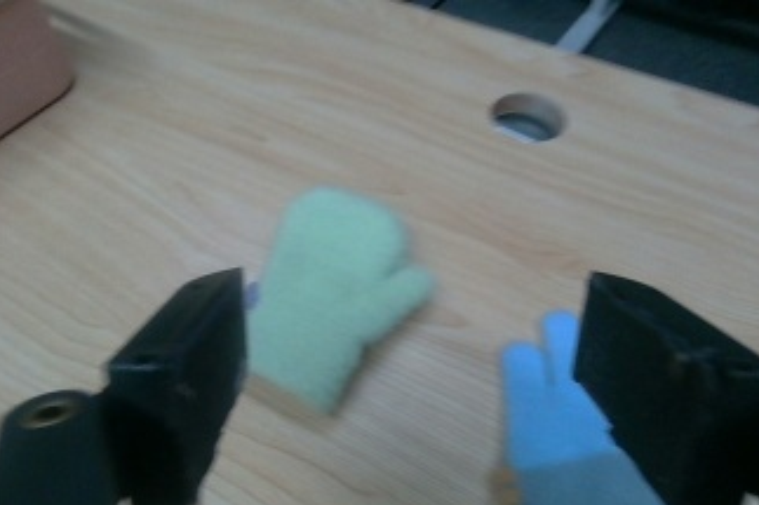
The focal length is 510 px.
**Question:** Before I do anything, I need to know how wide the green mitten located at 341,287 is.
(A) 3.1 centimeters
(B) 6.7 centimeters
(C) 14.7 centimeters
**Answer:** (B) 6.7 centimeters

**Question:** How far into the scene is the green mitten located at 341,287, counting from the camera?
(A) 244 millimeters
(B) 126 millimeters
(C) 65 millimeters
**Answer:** (A) 244 millimeters

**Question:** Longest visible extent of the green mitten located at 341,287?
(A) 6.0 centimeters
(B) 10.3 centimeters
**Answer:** (B) 10.3 centimeters

